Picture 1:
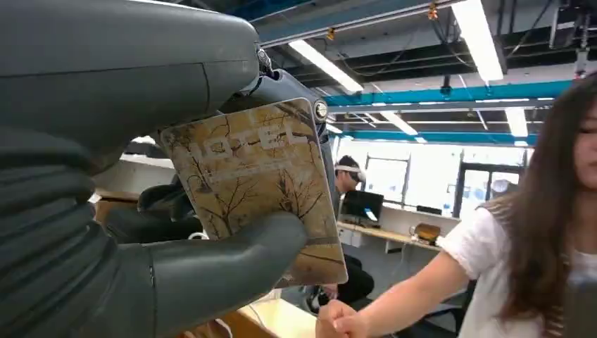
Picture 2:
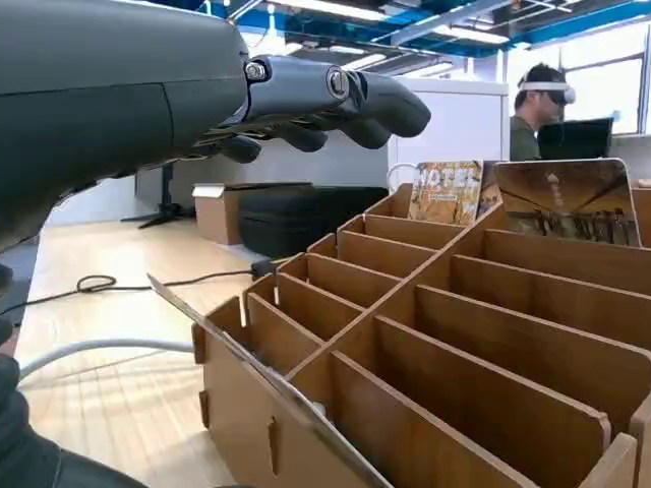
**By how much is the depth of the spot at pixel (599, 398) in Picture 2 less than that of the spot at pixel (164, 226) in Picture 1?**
51.7 centimetres.

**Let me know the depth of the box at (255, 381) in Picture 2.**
About 17.8 centimetres.

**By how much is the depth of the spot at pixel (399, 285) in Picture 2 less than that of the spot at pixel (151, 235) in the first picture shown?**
43.9 centimetres.

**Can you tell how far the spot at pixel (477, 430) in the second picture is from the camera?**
About 14.3 centimetres.

